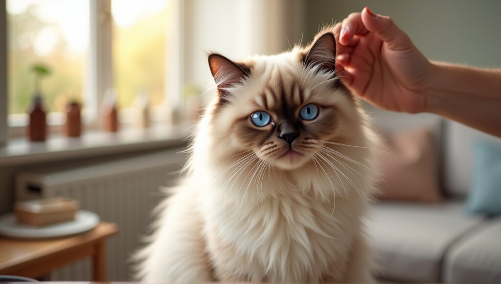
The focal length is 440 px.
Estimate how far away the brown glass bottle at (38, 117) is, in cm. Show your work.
Endpoints: (37, 94), (37, 141)
Actual size ≈ 25.6 cm
Size in pixels = 141 - 94 = 47 px
Depth = focal length · actual size / size in pixels = 440 · 25.6 / 47 = 239.7 cm
